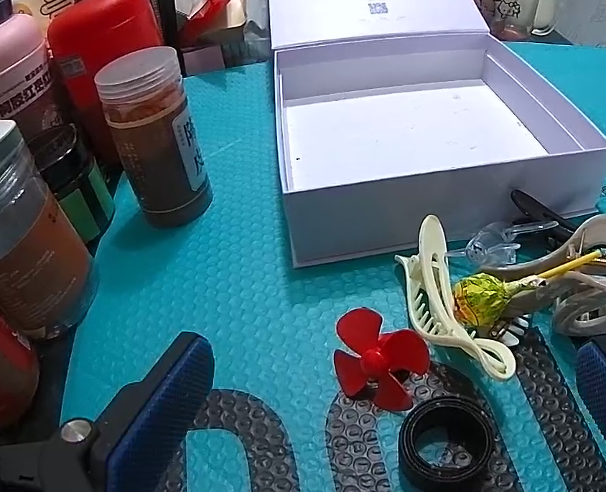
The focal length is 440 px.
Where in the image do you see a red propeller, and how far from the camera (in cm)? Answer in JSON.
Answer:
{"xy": [382, 358], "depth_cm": 19.7}

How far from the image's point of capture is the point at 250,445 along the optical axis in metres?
0.20

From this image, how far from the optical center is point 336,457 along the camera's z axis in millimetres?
191

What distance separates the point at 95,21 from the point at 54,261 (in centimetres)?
19.3

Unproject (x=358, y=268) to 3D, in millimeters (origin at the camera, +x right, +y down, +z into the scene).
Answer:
(34, 14, 270)

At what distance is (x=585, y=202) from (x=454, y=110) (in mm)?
162

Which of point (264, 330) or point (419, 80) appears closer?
point (264, 330)

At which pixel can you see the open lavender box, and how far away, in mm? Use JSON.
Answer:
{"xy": [436, 125], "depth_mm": 366}

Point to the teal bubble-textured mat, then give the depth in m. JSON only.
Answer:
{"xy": [249, 283], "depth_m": 0.272}

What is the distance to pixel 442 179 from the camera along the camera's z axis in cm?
23.9

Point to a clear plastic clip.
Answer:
[493,244]

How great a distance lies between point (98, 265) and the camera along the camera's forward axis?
304 millimetres

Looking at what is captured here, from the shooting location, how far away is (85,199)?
0.31 m

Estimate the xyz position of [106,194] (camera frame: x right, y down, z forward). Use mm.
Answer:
(-162, -38, 333)

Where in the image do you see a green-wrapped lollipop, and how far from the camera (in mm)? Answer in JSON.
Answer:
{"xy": [482, 295], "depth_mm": 195}

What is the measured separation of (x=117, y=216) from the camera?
1.117 ft

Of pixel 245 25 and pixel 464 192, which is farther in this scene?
pixel 245 25

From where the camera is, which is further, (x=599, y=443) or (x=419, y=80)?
(x=419, y=80)

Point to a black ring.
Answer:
(446,448)

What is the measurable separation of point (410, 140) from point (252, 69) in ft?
0.71

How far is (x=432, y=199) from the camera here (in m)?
0.25

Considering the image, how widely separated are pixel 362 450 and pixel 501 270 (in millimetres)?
114

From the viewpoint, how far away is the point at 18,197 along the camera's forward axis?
21.6cm
